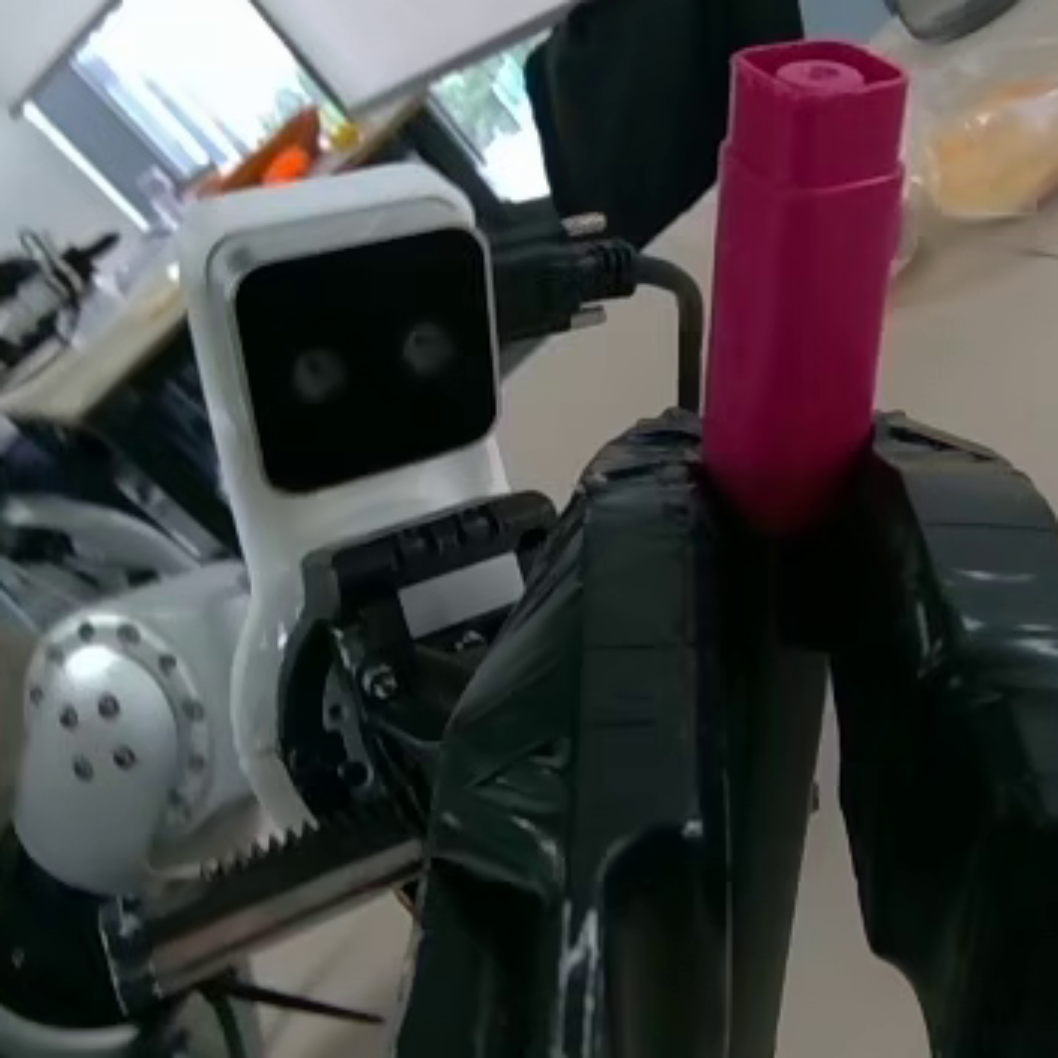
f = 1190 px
Tell me the distance from the viewpoint to the cap at [808, 282]. Roughly is fine. Say it as you would aloud.
Answer:
seventy-seven millimetres
Compute the real length of the cap at [808, 282]. Roughly is fine. Say it as you would aloud.
Answer:
thirty-four millimetres
The cap at [808, 282]: how wide? Roughly is fine. Say it as you would aloud.
Answer:
twelve millimetres
